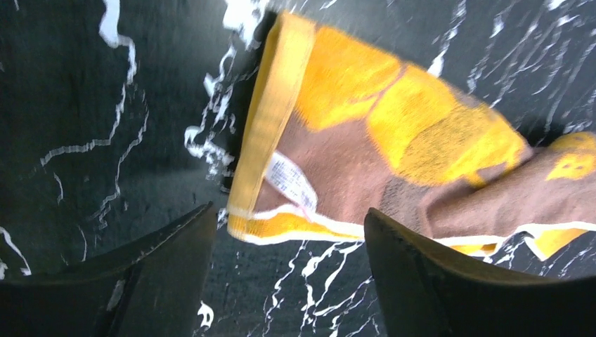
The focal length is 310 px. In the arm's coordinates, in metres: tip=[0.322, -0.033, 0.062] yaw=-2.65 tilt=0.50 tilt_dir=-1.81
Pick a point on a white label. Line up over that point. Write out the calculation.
White label: at (295, 182)
Where the gripper would land: (274, 185)
Gap right in the picture ≈ 0.013 m
Gap up in the picture ≈ -0.003 m
Picture right, in the arm's axes = (cos(yaw), sin(yaw)) = (cos(-2.65), sin(-2.65)) = (-0.882, -0.472)
Picture up, in the arm's axes = (-sin(yaw), cos(yaw)) = (0.472, -0.882)
Move = gap right · picture right + gap up · picture up = 0.013 · (-0.882, -0.472) + (-0.003) · (0.472, -0.882) = (-0.013, -0.003) m
New position = tip + move = (0.322, -0.033) + (-0.013, -0.003) = (0.309, -0.036) m
Distance to move = √((-0.013)² + (-0.003)²) = 0.013 m
Lined up to begin with (within 0.02 m)? 0.013 < 0.02, so yes
